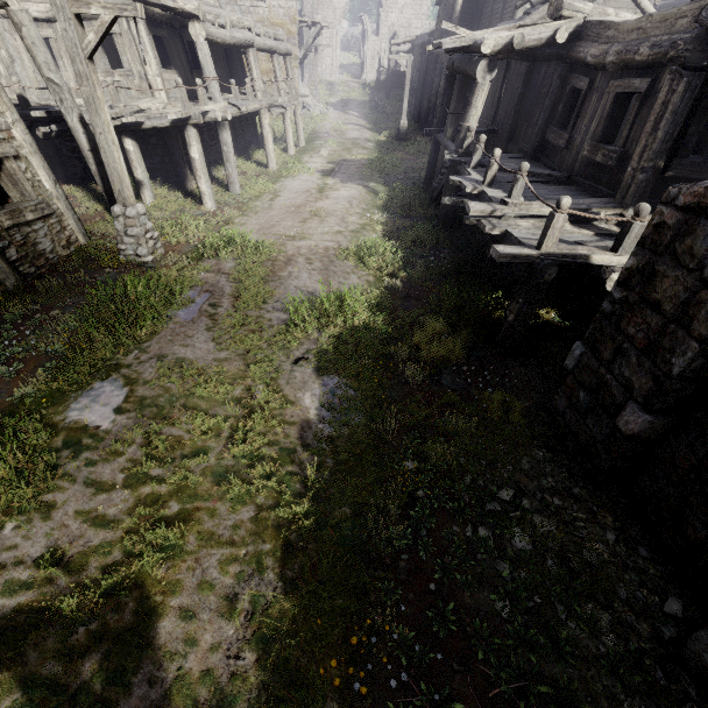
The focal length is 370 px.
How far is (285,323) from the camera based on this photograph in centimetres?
693

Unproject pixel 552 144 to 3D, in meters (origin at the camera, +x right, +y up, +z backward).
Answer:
(5.42, 5.71, -10.13)

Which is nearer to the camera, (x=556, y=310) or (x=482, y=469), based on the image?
(x=482, y=469)

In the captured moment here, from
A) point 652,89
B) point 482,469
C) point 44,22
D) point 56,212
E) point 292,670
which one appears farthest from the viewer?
point 44,22

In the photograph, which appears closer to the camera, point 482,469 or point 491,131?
point 482,469

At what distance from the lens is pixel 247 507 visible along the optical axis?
13.2ft

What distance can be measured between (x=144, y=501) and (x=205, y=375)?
207cm

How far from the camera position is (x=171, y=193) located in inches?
558

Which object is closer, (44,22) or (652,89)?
(652,89)

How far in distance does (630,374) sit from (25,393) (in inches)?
310

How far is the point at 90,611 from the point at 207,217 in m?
11.2

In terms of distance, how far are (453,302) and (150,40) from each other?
13629 millimetres

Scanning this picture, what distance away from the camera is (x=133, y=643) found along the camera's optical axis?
307 cm

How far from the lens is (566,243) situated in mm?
6211

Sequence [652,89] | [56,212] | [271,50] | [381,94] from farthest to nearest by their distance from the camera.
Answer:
[381,94], [271,50], [56,212], [652,89]

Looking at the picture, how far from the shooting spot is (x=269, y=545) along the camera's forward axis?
371 cm

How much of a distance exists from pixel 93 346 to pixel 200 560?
450 cm

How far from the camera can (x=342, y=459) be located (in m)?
4.61

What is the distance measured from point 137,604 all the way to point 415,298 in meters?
6.88

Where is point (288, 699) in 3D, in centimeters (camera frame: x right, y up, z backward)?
(-50, -264, -285)

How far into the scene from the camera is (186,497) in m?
4.11

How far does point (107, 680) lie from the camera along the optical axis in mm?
2885

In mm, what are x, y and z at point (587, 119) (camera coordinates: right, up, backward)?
(5443, 5471, -8637)
